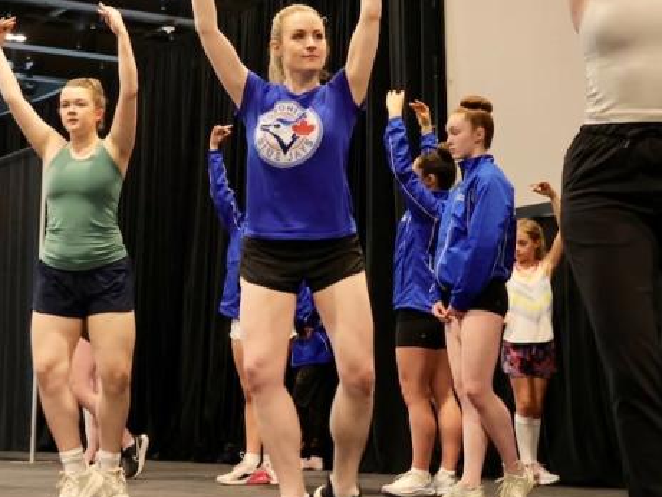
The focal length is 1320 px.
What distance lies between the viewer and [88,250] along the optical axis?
4630mm

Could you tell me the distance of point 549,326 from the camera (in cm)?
622

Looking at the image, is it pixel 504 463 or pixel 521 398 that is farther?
pixel 521 398

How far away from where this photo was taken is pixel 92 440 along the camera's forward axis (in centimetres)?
705

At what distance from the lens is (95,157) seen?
4718mm

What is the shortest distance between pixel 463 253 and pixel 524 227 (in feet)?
5.53

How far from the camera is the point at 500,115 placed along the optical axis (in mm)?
6345

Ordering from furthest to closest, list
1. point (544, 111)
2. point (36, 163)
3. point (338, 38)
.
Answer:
point (36, 163)
point (338, 38)
point (544, 111)

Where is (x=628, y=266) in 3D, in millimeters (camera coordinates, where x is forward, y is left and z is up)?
(2433, -540, -31)

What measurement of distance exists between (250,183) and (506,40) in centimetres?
299

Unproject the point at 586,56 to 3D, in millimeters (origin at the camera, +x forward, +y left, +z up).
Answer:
(2577, -498, 374)

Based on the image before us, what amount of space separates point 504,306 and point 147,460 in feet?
16.8

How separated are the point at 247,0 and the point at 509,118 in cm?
740

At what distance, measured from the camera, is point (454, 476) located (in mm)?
5470

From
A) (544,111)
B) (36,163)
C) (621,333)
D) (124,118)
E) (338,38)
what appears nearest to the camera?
(621,333)

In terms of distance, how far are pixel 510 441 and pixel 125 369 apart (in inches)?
55.8

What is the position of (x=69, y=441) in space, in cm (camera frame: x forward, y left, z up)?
(482, 95, -70)

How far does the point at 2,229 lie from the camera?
10844mm

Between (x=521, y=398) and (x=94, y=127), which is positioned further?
(x=521, y=398)

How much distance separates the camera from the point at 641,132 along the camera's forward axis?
2444mm

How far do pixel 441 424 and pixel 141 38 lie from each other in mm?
10667

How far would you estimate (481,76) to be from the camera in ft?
21.2

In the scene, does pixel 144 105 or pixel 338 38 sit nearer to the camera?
pixel 338 38
